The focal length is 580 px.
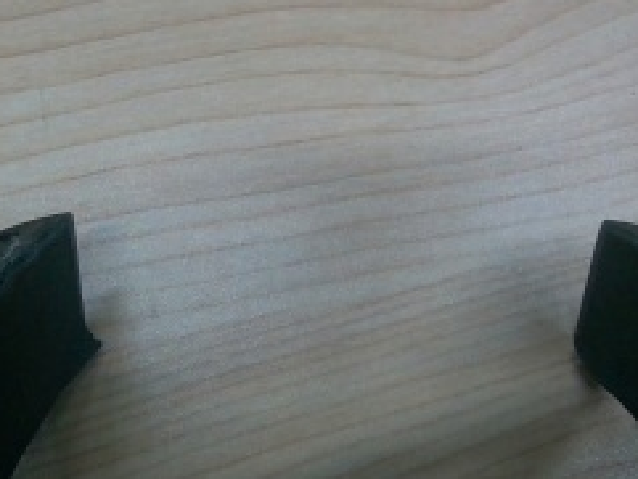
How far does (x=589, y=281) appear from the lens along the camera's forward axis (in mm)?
89

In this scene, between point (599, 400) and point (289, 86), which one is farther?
point (289, 86)

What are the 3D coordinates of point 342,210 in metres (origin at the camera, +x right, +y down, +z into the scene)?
(0.004, -0.006, 0.112)

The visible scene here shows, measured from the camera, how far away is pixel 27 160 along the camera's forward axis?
0.112 m

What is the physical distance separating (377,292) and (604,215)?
0.158 feet

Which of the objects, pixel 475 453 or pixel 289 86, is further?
pixel 289 86

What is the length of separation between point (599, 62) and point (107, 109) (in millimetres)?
109

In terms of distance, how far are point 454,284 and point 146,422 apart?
59 mm

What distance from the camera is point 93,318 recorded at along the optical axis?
100mm

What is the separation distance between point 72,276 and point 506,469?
0.075 m

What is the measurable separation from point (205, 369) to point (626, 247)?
6.7 cm

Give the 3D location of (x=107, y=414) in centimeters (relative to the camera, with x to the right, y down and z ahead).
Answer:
(-3.6, 2.9, 9.4)

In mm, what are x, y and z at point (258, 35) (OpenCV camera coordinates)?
(-14, -46, 129)

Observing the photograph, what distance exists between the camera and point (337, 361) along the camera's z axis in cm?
10.0

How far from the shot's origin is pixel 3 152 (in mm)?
113

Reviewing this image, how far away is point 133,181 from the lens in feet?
0.368

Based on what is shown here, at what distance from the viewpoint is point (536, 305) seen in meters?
0.107

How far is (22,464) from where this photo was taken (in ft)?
0.294

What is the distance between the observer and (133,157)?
11.4cm

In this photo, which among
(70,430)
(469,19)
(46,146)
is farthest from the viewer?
(469,19)

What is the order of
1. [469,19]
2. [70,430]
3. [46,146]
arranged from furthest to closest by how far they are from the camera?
[469,19] → [46,146] → [70,430]

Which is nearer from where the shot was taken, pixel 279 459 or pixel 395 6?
pixel 279 459

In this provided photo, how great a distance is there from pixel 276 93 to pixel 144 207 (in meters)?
0.038
